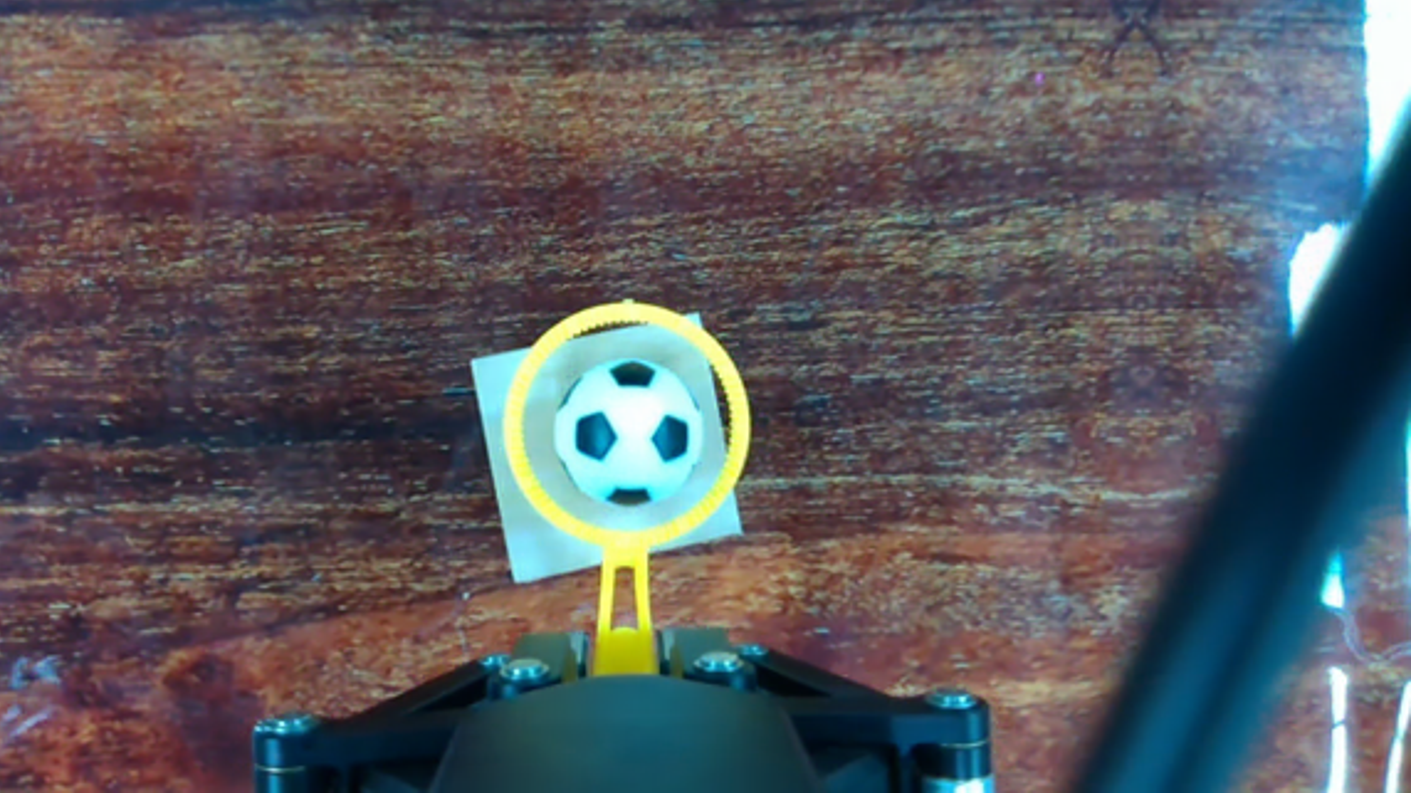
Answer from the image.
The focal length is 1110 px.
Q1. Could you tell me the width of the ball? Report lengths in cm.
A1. approximately 3.4 centimetres

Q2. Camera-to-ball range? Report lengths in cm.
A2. approximately 25.2 centimetres

